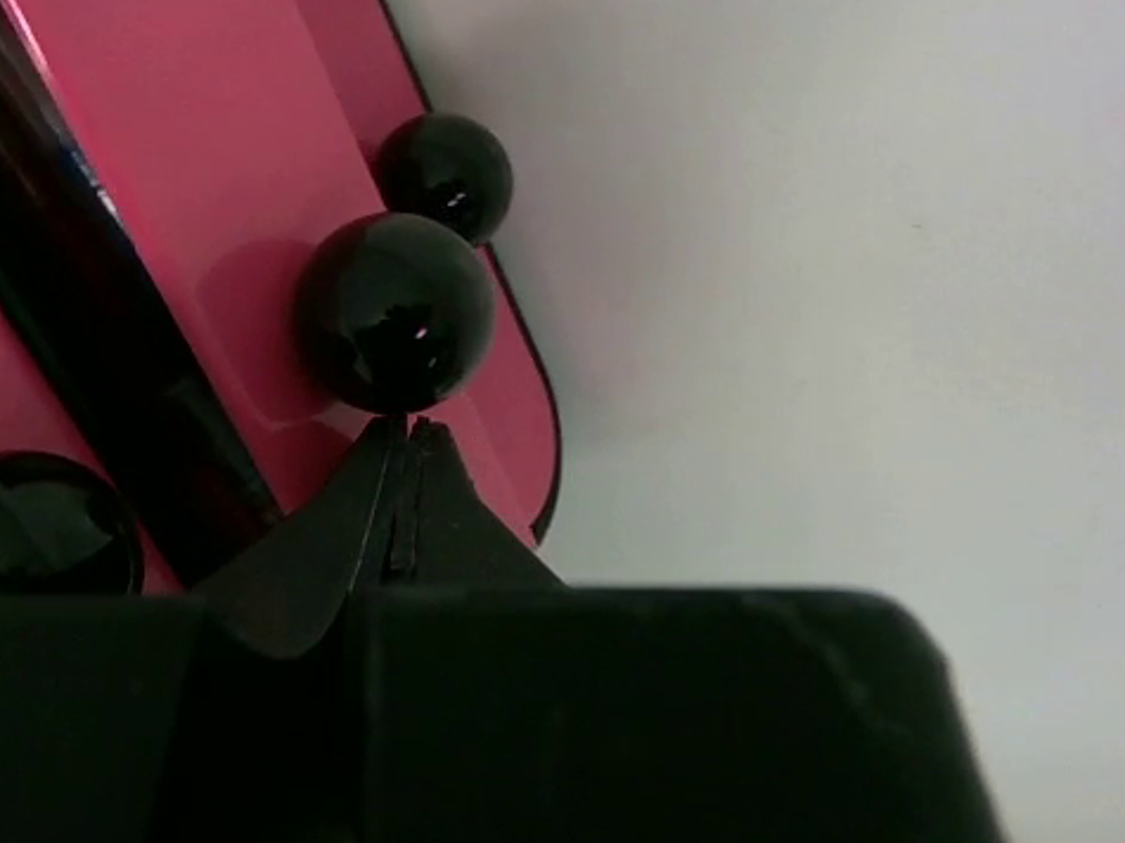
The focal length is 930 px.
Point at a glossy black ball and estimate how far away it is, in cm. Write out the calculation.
Location: (394, 301)
Edge pixels: (324, 243), (463, 382)
Apparent size = √((463 − 324)² + (382 − 243)²) = 197 px
Real size ≈ 2.9 cm
Depth = focal length × real size ÷ apparent size = 930 × 2.9 ÷ 197 = 13.7 cm
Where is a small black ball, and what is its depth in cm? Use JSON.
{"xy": [3, 522], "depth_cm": 10.8}
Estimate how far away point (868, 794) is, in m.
0.029
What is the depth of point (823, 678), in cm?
3.1
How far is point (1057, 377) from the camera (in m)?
0.193
